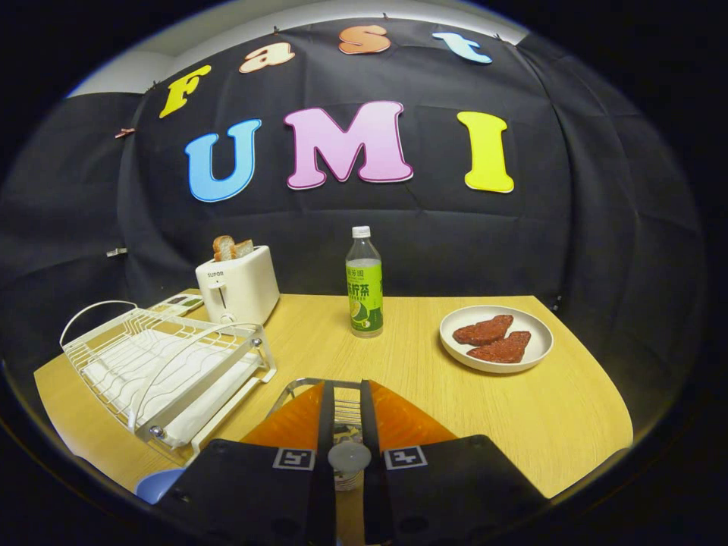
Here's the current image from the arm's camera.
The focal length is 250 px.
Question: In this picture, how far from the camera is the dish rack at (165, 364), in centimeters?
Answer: Approximately 30.0 centimetres.

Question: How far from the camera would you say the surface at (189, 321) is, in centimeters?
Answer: Approximately 34.2 centimetres.

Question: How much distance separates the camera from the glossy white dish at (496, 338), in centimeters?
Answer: Approximately 35.9 centimetres.

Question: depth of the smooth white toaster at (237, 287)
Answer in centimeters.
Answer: Approximately 41.4 centimetres.

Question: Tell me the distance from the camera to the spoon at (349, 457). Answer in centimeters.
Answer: Approximately 6.2 centimetres.

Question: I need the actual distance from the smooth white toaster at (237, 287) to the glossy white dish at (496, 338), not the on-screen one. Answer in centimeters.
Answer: Approximately 46.6 centimetres.

